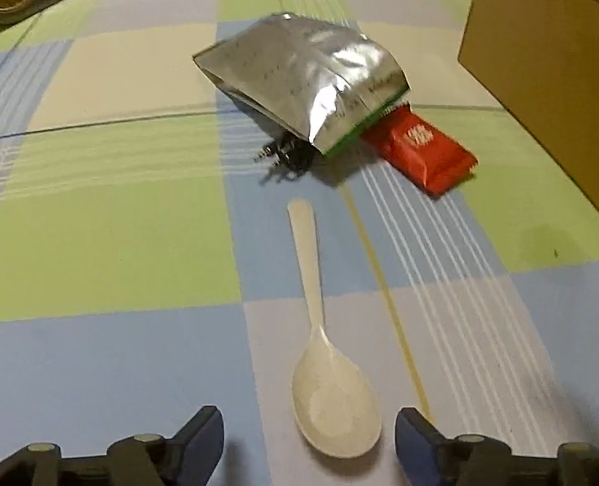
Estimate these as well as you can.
(1) Which is at less depth: pixel (535, 71) or pixel (347, 220)?
Solution: pixel (347, 220)
(2) Which is at less depth: pixel (536, 435) or pixel (185, 209)?
Solution: pixel (536, 435)
(3) Which is at less depth: pixel (243, 241) or pixel (96, 368)?
Solution: pixel (96, 368)
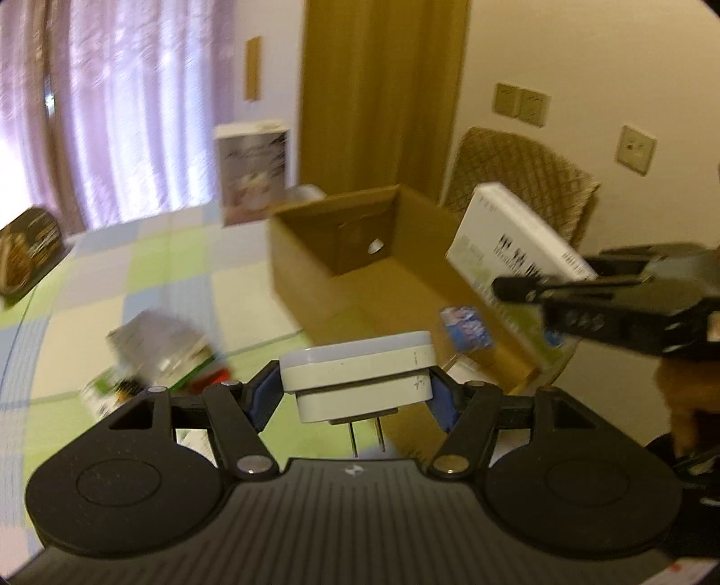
(4) Which is at less depth: pixel (280, 96) or pixel (557, 162)?
Solution: pixel (557, 162)
(5) Which is at less depth: pixel (232, 231) or pixel (509, 132)?
Solution: pixel (232, 231)
(6) Which is at less depth: pixel (265, 34) or pixel (366, 289)?
Solution: pixel (366, 289)
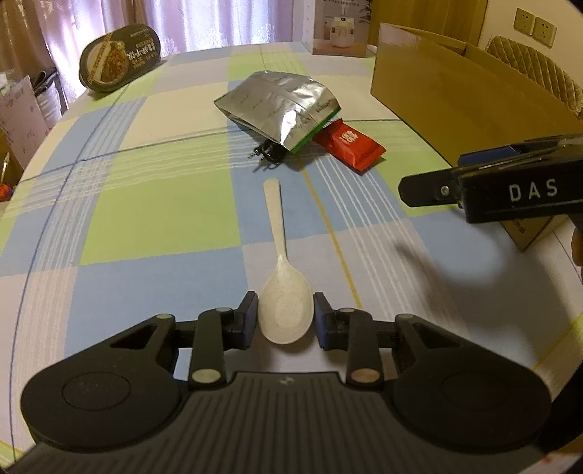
(7) Which is at less depth: pixel (83, 209) or pixel (515, 302)?
Solution: pixel (515, 302)
(8) Which is at less depth: pixel (146, 315) or pixel (333, 343)?
Solution: pixel (333, 343)
(9) Which is at less depth: pixel (157, 276) or pixel (271, 94)?
Solution: pixel (157, 276)
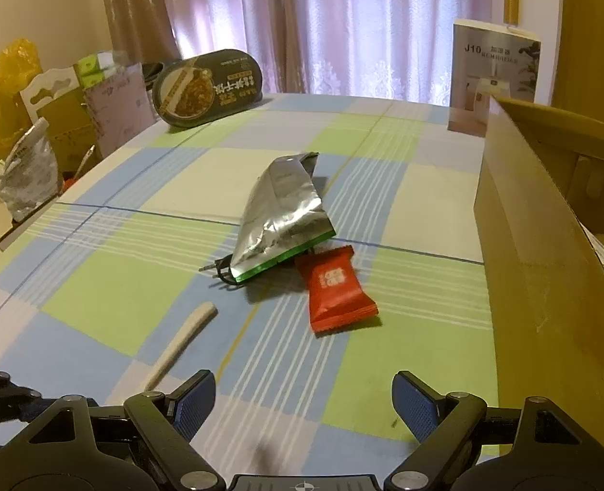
(10) Which is at less depth: pixel (167, 285) or pixel (566, 54)?
Solution: pixel (167, 285)
(11) Which is at less depth: pixel (169, 332) or pixel (56, 284)?
Solution: pixel (169, 332)
(12) Which is at less depth: pixel (104, 20) or pixel (343, 419)?
Solution: pixel (343, 419)
